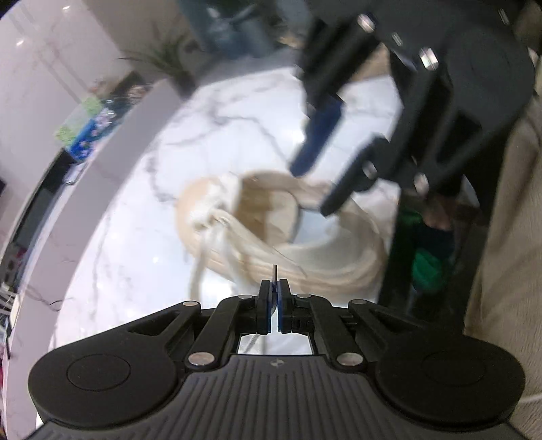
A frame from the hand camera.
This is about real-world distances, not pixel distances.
The estimated distance from the spot at (222, 385) to the spot at (446, 124) is 99 mm.
The estimated distance from the spot at (313, 36) to the spot at (117, 132) is 1514 mm.
The estimated distance from the spot at (215, 46) to the spot at (328, 321) is 2482 mm.
Of the two, the spot at (446, 124) and the spot at (328, 321), the farther is the spot at (328, 321).
